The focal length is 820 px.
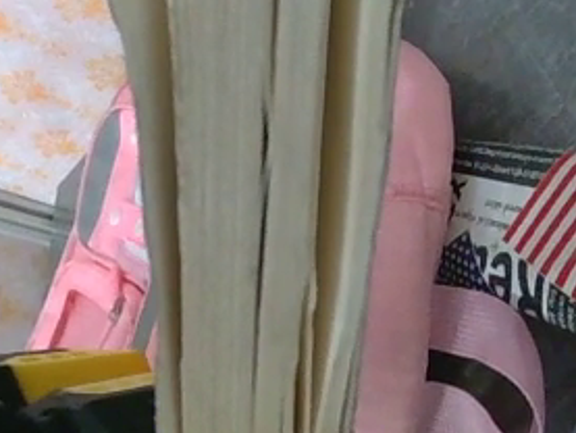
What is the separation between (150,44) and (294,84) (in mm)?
10

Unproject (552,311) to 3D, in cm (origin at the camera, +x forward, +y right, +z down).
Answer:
(27.8, 8.9, 3.2)

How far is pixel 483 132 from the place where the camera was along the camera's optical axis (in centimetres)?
38.0

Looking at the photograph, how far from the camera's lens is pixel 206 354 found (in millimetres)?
61

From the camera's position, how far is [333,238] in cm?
6.1

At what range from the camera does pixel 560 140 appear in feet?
1.122

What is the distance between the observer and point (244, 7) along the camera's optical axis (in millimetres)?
54

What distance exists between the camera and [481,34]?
40.1 cm

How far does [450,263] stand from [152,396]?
0.408ft

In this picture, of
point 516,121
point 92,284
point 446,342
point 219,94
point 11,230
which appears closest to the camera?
point 219,94

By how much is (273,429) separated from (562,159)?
255mm

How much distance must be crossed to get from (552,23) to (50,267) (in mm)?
749

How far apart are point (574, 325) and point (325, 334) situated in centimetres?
22.8

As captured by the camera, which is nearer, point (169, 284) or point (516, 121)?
point (169, 284)

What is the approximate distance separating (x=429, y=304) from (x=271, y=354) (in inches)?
10.04

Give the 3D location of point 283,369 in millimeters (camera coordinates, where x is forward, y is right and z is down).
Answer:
(62, 0, 12)

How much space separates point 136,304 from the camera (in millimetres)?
514

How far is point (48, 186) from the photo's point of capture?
954 millimetres

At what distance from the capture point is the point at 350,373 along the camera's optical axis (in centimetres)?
6.6

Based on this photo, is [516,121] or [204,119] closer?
[204,119]

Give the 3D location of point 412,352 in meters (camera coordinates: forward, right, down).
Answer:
(0.302, 0.046, 0.051)

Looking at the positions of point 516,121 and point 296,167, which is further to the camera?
point 516,121

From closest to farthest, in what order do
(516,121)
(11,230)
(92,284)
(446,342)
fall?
(446,342)
(516,121)
(92,284)
(11,230)
